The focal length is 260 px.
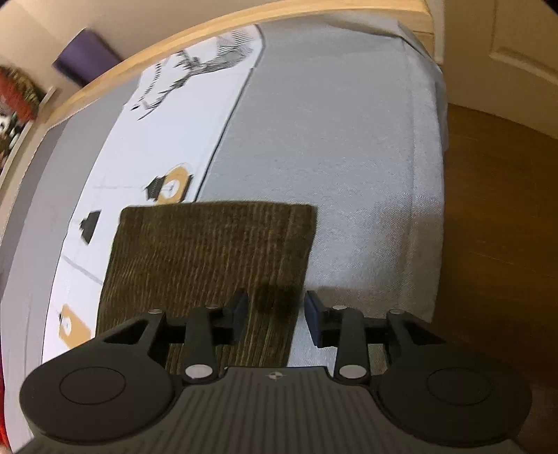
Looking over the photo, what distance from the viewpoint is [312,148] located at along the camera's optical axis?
21.1 cm

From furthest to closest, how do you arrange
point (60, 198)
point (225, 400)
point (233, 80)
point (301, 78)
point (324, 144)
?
point (60, 198) > point (233, 80) > point (301, 78) > point (324, 144) > point (225, 400)

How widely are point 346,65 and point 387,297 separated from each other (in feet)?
0.778

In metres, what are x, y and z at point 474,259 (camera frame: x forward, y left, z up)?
(0.483, -0.464, -0.059)

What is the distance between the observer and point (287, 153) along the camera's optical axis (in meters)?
0.219

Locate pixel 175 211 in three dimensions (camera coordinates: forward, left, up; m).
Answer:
(0.242, 0.101, 0.023)

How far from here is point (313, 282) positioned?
173 mm

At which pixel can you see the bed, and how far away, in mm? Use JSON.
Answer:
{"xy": [332, 157], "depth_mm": 201}

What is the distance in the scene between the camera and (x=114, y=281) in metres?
0.234

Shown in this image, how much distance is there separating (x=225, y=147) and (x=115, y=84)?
0.528m

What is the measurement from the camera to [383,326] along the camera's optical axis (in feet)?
0.285

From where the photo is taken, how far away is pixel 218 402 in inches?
1.83

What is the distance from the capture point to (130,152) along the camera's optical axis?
1.083 feet

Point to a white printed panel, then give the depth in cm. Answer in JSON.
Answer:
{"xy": [167, 140], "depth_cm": 29.8}

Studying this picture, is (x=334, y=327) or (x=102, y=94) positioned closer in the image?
(x=334, y=327)

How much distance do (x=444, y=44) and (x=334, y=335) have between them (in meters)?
0.739

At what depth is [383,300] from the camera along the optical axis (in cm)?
15.3

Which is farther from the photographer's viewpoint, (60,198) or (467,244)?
(467,244)

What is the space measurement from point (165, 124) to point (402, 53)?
0.316 metres
